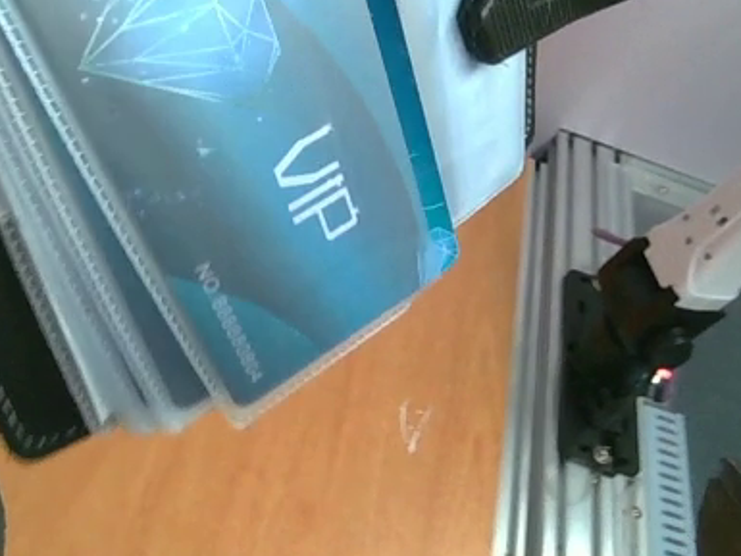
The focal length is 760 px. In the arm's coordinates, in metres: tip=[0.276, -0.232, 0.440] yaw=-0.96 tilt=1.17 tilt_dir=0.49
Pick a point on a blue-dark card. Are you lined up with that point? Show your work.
Blue-dark card: at (206, 10)
Going straight down, the gripper lands: below the picture
Gap right in the picture ≈ -0.027 m
Gap up in the picture ≈ 0.053 m
Picture right, in the arm's axes = (cos(yaw), sin(yaw)) = (cos(-0.96), sin(-0.96)) = (0.574, -0.819)
Picture up, in the arm's axes = (-sin(yaw), cos(yaw)) = (0.819, 0.574)
Move = gap right × picture right + gap up × picture up = -0.027 × (0.574, -0.819) + 0.053 × (0.819, 0.574) = (0.028, 0.053) m
Target = tip + move = (0.276, -0.232) + (0.028, 0.053) = (0.304, -0.179) m
Length of the move = √(0.028² + 0.053²) = 0.060 m
Lined up (within 0.02 m)? 0.060 ≥ 0.02, so no
